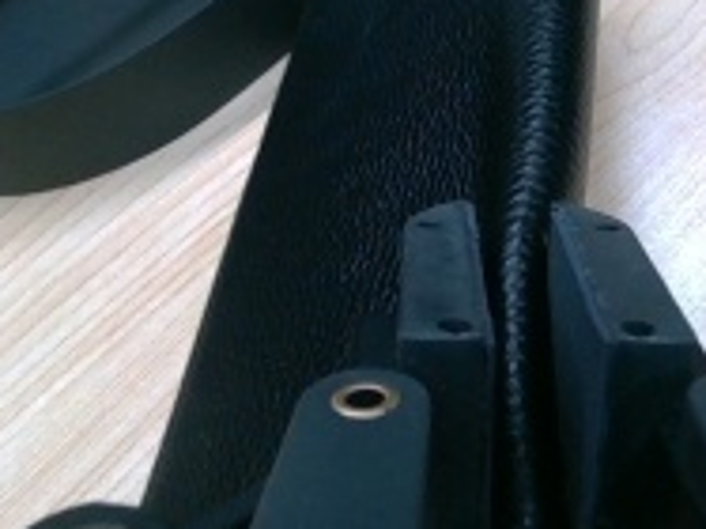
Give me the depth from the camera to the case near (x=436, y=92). About 17.5 centimeters.
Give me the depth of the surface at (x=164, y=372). About 19.4 centimeters.
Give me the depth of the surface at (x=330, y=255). About 16.7 centimeters.
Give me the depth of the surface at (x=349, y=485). About 6.2 centimeters.
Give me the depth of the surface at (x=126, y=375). About 19.7 centimeters.
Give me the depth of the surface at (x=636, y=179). About 18.2 centimeters.
